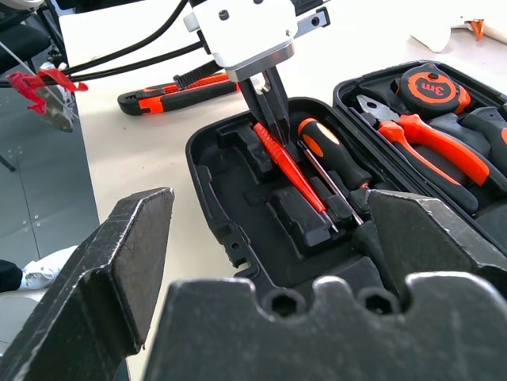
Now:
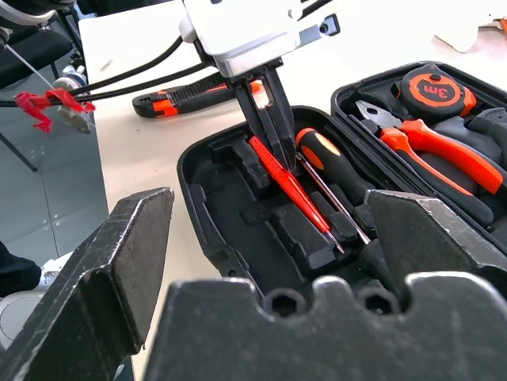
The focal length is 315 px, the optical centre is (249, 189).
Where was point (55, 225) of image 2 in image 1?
[35, 225]
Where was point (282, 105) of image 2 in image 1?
moved
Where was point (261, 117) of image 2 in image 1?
moved
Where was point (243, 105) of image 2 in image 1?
moved
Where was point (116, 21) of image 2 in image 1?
[99, 18]
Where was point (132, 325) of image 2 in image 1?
on the gripper
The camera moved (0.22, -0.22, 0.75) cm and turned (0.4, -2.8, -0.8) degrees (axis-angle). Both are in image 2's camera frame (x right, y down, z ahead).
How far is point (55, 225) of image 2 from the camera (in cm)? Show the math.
Same point in image 1: (35, 225)
Lens distortion: small
Without the rotation = (35, 225) rotated by (-0.4, 2.8, 0.8) degrees = (56, 223)
Shift in y = 223 - 225 = -2 px, too small to triangulate
Depth by eye ≈ 114.6 cm
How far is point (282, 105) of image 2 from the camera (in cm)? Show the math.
Same point in image 1: it moved, so can't triangulate
Depth by eye ≈ 21.5 cm
